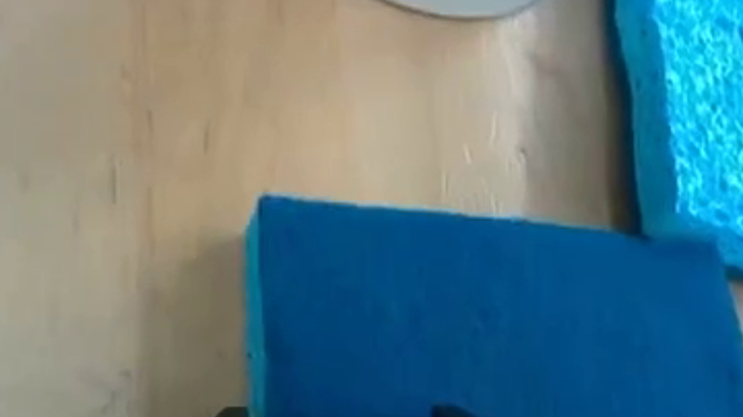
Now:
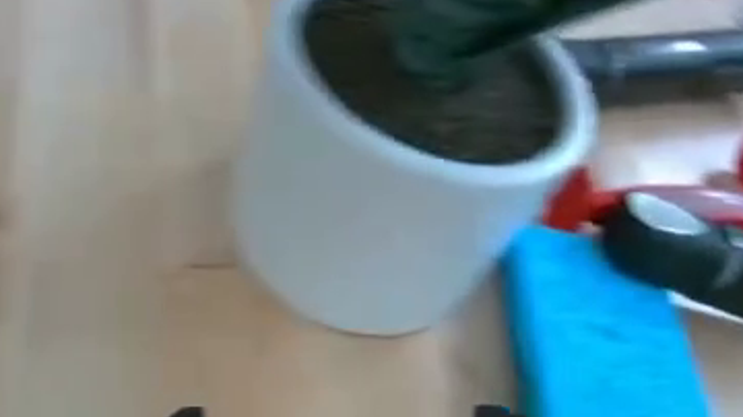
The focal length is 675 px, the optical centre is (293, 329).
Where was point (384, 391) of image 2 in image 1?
[448, 87]
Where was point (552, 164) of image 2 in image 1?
out of view
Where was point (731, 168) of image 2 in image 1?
out of view
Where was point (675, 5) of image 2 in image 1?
out of view
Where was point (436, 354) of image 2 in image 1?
[514, 50]
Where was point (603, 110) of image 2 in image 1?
out of view
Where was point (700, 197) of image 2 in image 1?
out of view
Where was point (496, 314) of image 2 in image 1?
[589, 13]
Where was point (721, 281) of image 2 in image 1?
out of view
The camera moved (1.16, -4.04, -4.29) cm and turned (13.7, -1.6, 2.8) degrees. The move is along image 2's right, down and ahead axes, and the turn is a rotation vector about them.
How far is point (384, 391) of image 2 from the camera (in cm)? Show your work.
Match in image 1: (448, 87)
Lens distortion: small
Corrected for the turn = (448, 87) rotated by (-13.7, 1.6, -2.8) degrees = (451, 250)
Disparity in y = 250 − 391 = -141 px
Pixels from centre = 250 − 329 = -79 px
Depth = (focal length × move down − pixels from centre × move ahead) ÷ disparity = (675 × (-4.04) − (-79) × (-4.29)) ÷ (-141) = (-2727 − 338.91) ÷ (-141) = -3065.91 ÷ (-141) = 21.7 cm
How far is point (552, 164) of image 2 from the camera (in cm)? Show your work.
Match in image 1: out of view, so can't triangulate
Depth ≈ 17.8 cm
